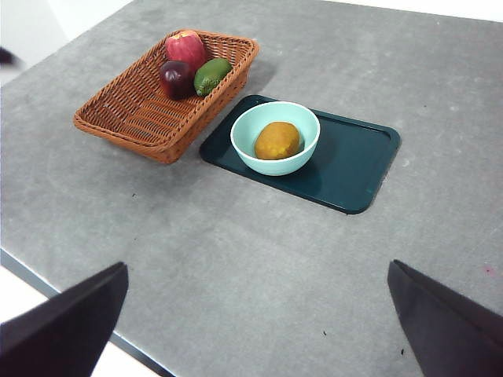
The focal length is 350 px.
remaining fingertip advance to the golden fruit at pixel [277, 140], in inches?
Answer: 14.3
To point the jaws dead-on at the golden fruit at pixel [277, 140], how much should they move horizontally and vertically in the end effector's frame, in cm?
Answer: right: 2.7, then down: 4.1
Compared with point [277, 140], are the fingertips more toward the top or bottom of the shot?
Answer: bottom
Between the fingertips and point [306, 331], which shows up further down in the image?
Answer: point [306, 331]
